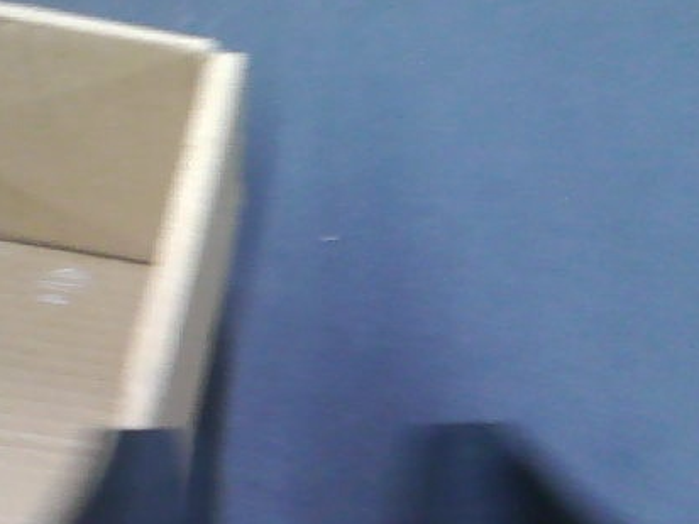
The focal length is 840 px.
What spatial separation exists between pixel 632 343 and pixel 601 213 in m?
0.08

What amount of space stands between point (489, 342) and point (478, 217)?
77 mm

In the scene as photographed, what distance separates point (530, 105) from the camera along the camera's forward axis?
0.53 metres

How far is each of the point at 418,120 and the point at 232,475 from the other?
242mm

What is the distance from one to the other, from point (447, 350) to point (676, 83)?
0.24 m

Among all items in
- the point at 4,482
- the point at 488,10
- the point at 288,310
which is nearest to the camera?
the point at 4,482

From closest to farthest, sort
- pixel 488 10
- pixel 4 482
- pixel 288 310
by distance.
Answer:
pixel 4 482, pixel 288 310, pixel 488 10

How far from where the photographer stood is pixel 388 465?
420 millimetres

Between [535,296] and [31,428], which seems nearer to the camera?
[31,428]

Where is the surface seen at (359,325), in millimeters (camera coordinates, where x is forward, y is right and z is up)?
(452, 5, -34)

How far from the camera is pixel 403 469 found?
382 millimetres

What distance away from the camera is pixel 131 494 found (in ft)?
0.31

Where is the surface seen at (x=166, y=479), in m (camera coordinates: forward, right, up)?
(0.099, -0.022, -0.026)

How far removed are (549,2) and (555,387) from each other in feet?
0.88

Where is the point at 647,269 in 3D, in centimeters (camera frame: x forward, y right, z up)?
(48.6, 16.7, -0.4)

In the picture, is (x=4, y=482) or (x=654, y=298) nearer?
(x=4, y=482)

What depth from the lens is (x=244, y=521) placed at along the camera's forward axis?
15.77 inches

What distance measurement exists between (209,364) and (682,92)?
1.141 ft

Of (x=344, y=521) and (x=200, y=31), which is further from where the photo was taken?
(x=200, y=31)

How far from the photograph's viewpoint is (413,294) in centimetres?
46.4

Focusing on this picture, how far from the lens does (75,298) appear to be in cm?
41.1

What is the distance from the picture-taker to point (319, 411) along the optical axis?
0.43 meters

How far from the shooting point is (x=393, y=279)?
18.36 inches
